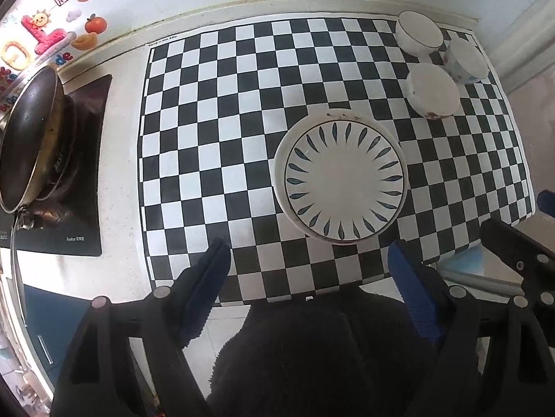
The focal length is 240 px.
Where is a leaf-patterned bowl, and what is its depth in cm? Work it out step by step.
Position in the image: (340, 175)
Opposite edges: (275, 153), (404, 199)
Size in pixels = √((404 - 275)² + (199 - 153)²) = 137 px
Actual size ≈ 20.0 cm
Depth = focal length · actual size / size in pixels = 240 · 20.0 / 137 = 35.0 cm
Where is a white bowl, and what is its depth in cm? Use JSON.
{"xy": [419, 36], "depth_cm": 39.5}
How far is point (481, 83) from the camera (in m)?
0.47
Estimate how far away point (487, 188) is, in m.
0.42
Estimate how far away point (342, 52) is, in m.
0.43
